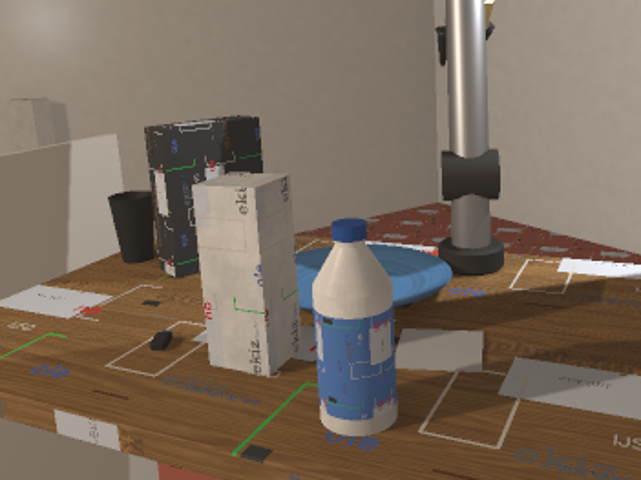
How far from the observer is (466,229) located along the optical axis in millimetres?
941

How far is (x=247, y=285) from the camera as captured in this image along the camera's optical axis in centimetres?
68.2

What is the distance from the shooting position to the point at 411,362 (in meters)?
0.702

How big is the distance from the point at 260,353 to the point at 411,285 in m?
0.284

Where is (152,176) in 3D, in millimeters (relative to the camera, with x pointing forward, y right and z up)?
(1009, -250, 96)

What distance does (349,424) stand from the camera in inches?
23.08

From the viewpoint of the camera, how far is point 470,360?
697 millimetres

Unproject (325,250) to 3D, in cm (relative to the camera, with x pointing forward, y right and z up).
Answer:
(103.3, 0.9, -1.6)

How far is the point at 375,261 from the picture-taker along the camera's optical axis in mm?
572

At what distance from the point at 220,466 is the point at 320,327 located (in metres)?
0.145

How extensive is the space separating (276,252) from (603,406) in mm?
339

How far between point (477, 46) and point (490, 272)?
316 mm

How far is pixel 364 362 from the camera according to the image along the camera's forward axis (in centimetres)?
56.9

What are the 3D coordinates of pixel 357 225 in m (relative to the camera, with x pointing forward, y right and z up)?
(0.561, 0.031, 0.012)

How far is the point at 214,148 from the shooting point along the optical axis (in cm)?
100.6

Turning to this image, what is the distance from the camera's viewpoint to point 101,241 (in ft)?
4.400
